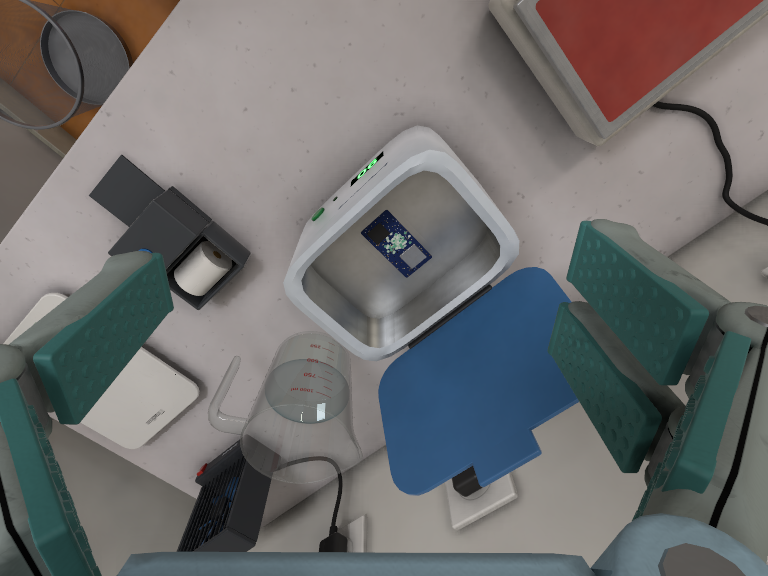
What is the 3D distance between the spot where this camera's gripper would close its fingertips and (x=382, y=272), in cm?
34.0

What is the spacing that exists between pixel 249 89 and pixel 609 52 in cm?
32.6

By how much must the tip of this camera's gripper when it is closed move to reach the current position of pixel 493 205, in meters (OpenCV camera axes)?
(0.097, -0.070, 0.250)

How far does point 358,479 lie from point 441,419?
37.3cm

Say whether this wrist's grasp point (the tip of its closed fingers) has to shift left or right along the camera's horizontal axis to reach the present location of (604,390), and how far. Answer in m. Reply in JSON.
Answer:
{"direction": "right", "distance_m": 0.059}

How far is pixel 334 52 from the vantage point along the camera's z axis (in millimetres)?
429

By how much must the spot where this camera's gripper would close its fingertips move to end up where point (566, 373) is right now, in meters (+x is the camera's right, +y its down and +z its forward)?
(0.058, 0.025, 0.001)

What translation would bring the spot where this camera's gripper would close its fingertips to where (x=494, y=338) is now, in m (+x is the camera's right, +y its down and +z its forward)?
(0.097, 0.042, 0.247)

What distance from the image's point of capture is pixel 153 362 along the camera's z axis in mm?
580

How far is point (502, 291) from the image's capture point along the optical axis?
402mm

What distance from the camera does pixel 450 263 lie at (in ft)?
1.529

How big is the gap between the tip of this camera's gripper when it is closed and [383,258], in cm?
33.3

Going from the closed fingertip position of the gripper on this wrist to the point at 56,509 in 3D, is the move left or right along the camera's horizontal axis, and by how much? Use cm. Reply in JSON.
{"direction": "left", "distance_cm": 3.7}

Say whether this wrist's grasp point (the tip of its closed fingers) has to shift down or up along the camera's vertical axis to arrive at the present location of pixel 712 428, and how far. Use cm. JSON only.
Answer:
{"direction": "down", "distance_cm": 1.7}

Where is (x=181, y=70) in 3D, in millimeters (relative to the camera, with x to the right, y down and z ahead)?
(-195, -210, 434)

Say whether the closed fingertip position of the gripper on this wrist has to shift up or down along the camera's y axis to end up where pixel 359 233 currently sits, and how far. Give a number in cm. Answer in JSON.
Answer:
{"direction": "up", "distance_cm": 5.5}

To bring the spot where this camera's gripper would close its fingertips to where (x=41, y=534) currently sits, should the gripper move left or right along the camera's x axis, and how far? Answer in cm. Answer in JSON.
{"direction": "left", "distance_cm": 3.7}

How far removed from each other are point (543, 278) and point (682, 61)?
21.3cm

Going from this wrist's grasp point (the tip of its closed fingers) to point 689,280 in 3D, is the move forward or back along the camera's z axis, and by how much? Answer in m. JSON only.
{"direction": "back", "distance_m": 0.039}

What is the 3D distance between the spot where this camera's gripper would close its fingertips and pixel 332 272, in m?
0.342
